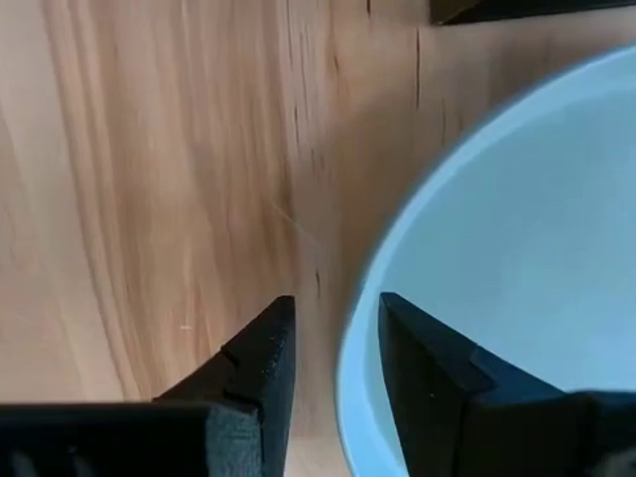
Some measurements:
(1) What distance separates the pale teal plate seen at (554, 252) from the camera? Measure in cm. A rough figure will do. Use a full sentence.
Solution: The pale teal plate seen at (554, 252) sits 13 centimeters from the camera.
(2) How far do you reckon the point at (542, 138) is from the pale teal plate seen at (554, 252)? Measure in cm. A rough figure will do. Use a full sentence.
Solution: The 3D distance between the point at (542, 138) and the pale teal plate seen at (554, 252) comes to 3 centimeters.
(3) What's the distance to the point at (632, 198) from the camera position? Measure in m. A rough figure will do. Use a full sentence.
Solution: The z-distance from the camera to the point at (632, 198) is 0.13 meters.
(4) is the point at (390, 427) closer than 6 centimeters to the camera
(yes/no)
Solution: no
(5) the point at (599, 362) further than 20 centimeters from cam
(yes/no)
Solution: no
